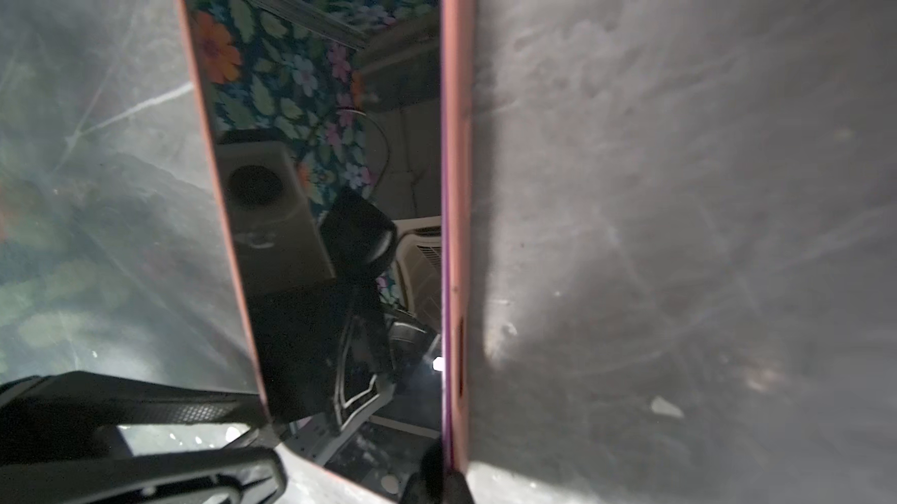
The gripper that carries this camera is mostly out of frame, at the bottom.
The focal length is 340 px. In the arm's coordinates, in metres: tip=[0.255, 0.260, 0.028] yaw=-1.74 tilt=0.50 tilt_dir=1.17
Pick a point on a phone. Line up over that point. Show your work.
Phone: pixel (334, 96)
Where the gripper would land: (427, 489)
Error right in the image ≈ -0.030 m
Error up in the image ≈ 0.093 m
Image right, in the arm's axes = (cos(yaw), sin(yaw)) = (cos(-1.74), sin(-1.74)) = (-0.168, -0.986)
Image up, in the arm's axes = (-sin(yaw), cos(yaw)) = (0.986, -0.168)
Move = error right · image right + error up · image up = -0.030 · (-0.168, -0.986) + 0.093 · (0.986, -0.168) = (0.097, 0.014) m
Goal = tip + move = (0.255, 0.260) + (0.097, 0.014) = (0.352, 0.274) m
Distance to move = √(0.097² + 0.014²) = 0.098 m
Lined up already (within 0.02 m)? 0.098 ≥ 0.02, so no
